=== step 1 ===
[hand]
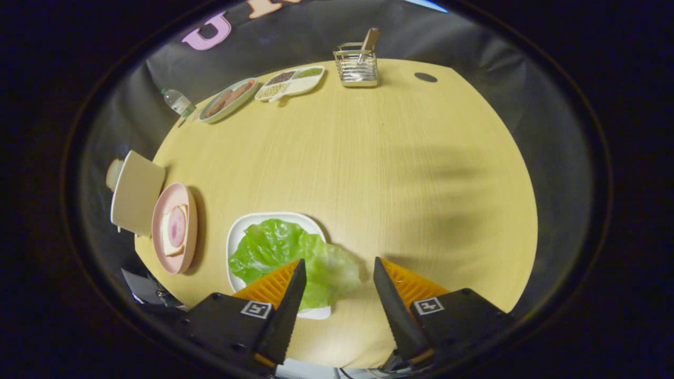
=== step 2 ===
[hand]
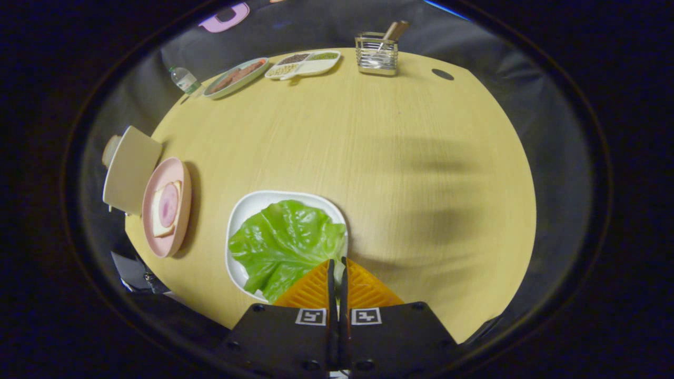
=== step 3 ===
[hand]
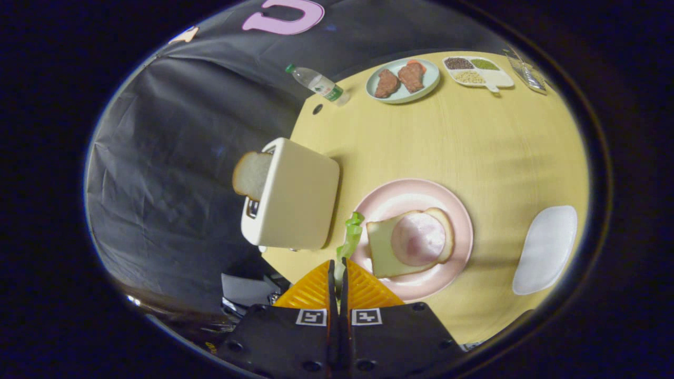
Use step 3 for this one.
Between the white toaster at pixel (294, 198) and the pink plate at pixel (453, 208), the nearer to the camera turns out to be the pink plate.
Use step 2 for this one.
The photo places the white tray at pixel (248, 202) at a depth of 18 cm.
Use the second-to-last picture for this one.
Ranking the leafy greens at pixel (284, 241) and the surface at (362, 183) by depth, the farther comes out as the surface at (362, 183).
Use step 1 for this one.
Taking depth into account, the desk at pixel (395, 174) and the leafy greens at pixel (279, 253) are 17 cm apart.
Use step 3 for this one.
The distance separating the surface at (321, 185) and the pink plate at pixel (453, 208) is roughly 24 cm.
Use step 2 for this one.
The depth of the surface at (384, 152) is 20 cm.
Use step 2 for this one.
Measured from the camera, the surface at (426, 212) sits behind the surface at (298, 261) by 2 cm.
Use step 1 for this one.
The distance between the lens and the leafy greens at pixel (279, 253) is 17 cm.
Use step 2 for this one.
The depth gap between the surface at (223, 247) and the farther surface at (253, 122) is 6 cm.
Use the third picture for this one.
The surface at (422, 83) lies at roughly 28 cm from the camera.
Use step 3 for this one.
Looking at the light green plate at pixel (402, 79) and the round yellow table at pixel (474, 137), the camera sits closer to the round yellow table.
